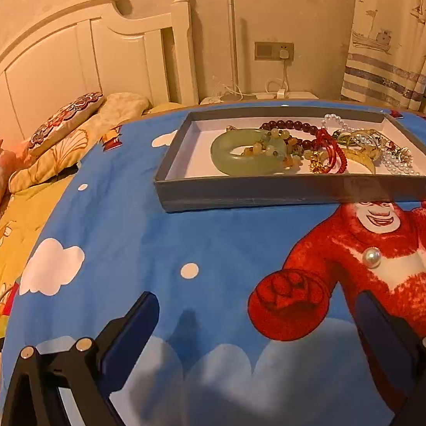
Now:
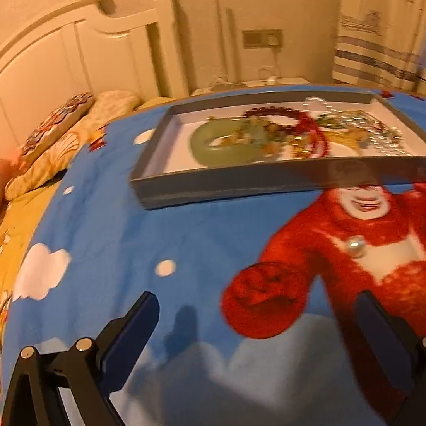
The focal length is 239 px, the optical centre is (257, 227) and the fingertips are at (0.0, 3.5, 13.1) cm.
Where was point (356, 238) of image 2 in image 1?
[372, 250]
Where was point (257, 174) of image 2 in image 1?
[277, 185]
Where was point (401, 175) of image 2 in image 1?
[411, 193]
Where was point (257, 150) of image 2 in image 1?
[278, 162]
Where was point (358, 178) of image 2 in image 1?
[372, 194]
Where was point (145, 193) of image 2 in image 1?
[168, 196]
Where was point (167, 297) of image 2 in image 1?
[191, 299]
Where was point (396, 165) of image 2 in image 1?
[406, 183]
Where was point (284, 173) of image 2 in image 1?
[304, 186]
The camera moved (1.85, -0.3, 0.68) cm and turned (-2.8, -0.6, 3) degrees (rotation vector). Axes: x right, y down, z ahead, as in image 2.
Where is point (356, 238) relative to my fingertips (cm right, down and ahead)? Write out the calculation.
Same point in image 1: (372, 250)
Lens distortion: too large to triangulate
Depth ≈ 14.5 cm
Right of the camera ≈ 6.4 cm
Down from the camera ≈ 0.7 cm
From the fingertips = (right, down, depth) - fingertips = (6.4, 0.7, 14.5) - (0.0, 3.5, 13.1) = (6.4, -2.8, 1.4) cm
Between the fingers? no
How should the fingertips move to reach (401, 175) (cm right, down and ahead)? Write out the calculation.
Same point in image 1: (411, 193)
Lens distortion: too large to triangulate
Depth ≈ 18.3 cm
Right of the camera ≈ 13.0 cm
Down from the camera ≈ -4.6 cm
From the fingertips = (right, down, depth) - fingertips = (13.0, -4.6, 18.3) - (0.0, 3.5, 13.1) = (13.0, -8.1, 5.2) cm
Between the fingers? no
